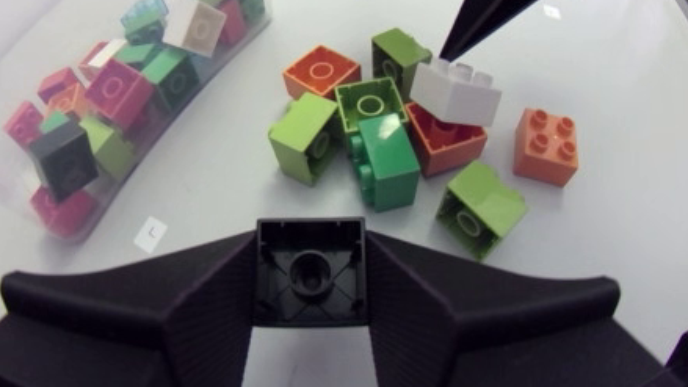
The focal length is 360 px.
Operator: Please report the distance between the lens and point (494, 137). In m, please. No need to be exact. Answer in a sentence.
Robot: The estimated depth of point (494, 137) from the camera is 0.18 m.
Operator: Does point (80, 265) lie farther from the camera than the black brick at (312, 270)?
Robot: yes
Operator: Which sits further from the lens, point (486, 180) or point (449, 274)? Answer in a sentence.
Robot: Comparing point (486, 180) and point (449, 274), the more distant object is point (486, 180).
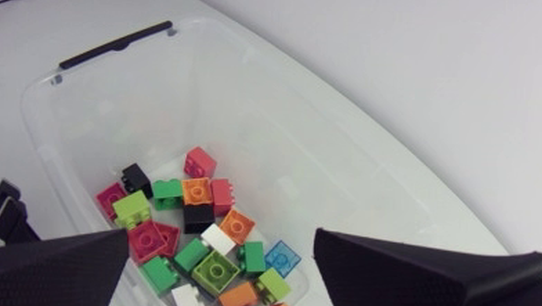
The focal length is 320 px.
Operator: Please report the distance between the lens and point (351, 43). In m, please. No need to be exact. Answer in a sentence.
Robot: The estimated depth of point (351, 43) from the camera is 0.49 m.
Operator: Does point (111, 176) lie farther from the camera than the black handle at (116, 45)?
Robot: yes
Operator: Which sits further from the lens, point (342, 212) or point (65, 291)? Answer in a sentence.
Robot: Comparing point (342, 212) and point (65, 291), the more distant object is point (342, 212).
